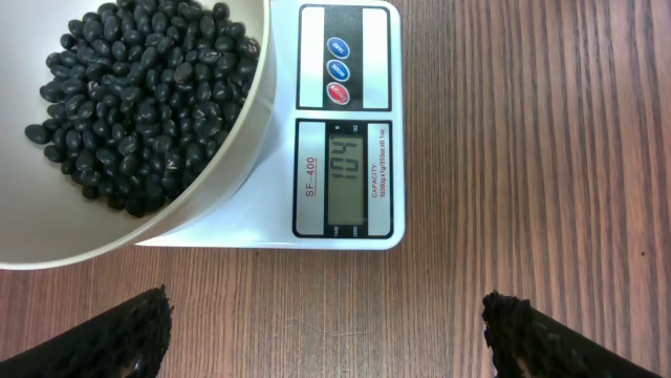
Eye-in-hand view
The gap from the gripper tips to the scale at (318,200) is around 100 mm.
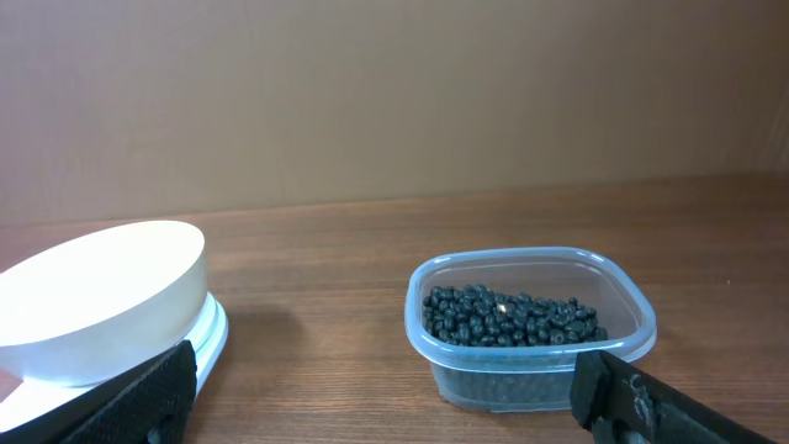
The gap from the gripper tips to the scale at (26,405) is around 370 mm.
